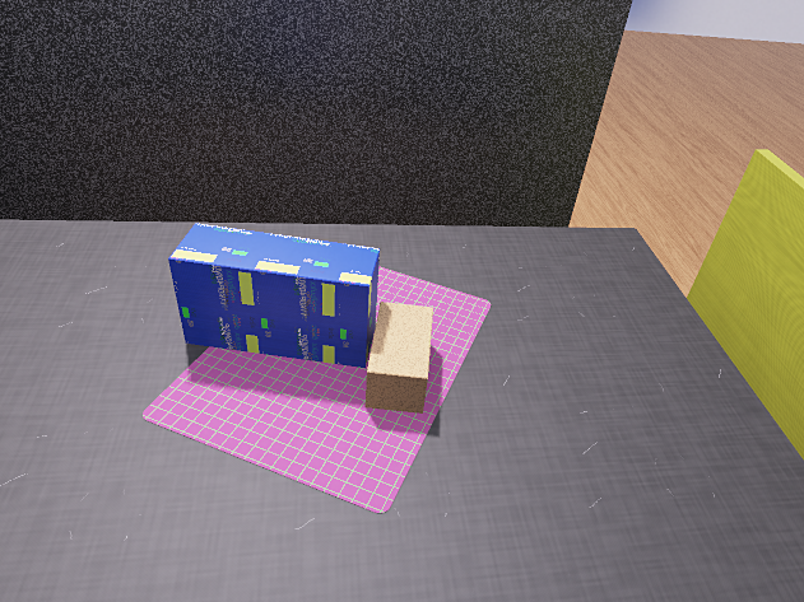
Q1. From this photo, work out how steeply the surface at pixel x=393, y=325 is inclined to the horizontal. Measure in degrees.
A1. 0

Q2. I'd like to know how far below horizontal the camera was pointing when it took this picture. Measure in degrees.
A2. 39

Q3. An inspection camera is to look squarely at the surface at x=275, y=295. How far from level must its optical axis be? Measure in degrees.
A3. 0

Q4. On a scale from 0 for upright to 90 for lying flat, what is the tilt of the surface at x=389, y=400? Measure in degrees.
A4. 0

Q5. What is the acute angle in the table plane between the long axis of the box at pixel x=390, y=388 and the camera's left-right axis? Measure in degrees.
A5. 85

